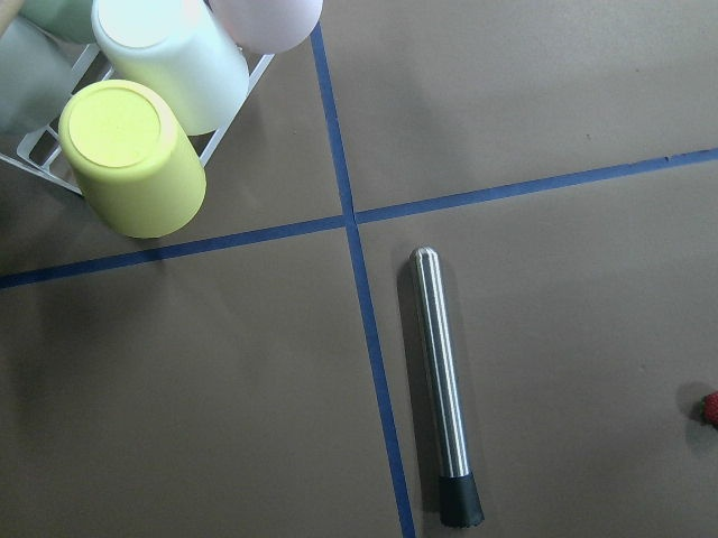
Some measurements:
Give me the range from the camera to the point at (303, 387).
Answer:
40.6 centimeters
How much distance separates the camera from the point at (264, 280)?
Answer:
41.3 centimeters
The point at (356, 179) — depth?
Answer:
42.2 centimeters
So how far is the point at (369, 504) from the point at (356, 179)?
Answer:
25.4 centimeters
